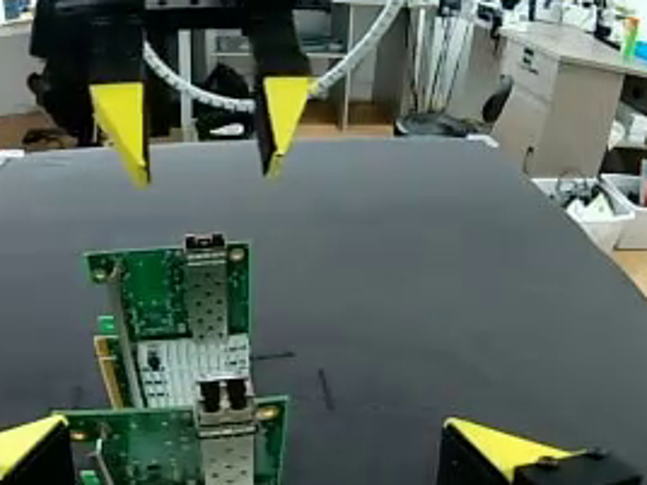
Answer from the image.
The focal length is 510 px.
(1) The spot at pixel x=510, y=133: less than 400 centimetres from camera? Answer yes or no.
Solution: yes
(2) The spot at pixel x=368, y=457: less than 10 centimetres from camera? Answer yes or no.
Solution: no
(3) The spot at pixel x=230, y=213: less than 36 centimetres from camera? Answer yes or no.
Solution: no
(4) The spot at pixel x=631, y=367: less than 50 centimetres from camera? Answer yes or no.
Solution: yes
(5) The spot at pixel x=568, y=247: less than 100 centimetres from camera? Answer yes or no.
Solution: yes
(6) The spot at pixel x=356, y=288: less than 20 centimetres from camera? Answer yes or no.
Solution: no
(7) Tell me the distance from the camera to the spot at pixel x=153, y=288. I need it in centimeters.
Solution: 19.3
